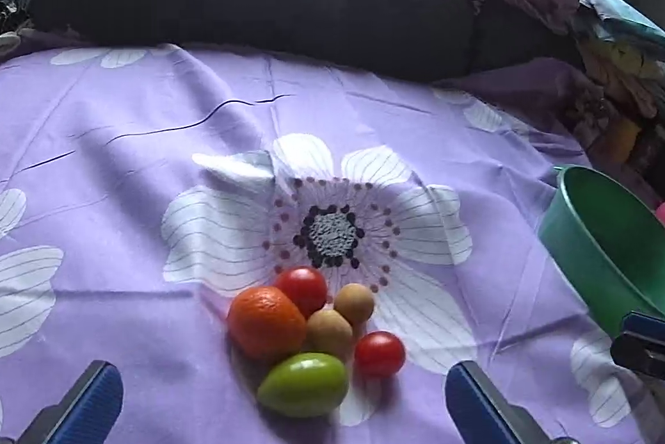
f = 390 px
Is the pixel column number of the purple flowered cloth seen at <89, 206> higher than that of the image's centre column?
=> no
A puck slides from the purple flowered cloth seen at <89, 206> horizontally toward the left border of the image. Will it go over the image's central vertical line?
=> no
